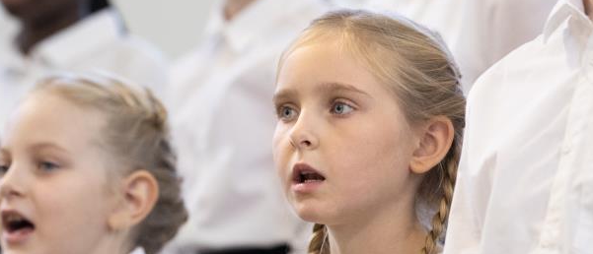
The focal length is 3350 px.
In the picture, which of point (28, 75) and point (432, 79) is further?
point (28, 75)

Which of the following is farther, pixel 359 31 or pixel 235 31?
pixel 235 31

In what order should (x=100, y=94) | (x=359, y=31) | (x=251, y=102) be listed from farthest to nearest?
(x=251, y=102) > (x=100, y=94) > (x=359, y=31)

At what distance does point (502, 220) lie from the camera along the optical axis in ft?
11.4

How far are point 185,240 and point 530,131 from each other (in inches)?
93.8

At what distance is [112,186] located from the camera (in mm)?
4817

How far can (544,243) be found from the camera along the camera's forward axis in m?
3.37

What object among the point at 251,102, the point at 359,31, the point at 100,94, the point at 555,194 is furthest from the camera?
the point at 251,102

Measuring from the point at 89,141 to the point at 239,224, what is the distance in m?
0.91

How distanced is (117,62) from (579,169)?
334cm

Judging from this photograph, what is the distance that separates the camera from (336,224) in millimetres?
3963

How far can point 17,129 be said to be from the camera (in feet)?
15.8

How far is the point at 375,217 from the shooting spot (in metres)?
3.96

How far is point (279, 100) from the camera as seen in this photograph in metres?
4.04

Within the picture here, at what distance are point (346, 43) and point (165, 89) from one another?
262 centimetres

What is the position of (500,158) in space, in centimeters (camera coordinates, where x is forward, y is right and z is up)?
(353, 21, -3)

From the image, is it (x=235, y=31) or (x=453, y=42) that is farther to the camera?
(x=235, y=31)

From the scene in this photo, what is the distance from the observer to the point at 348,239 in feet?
13.1

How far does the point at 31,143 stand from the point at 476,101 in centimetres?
122

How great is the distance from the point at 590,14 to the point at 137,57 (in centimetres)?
313

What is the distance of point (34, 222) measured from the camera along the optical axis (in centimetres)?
472

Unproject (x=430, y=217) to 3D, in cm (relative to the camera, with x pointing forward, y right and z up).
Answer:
(407, 16, -11)

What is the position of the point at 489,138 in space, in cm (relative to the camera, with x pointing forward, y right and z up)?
(362, 21, -1)
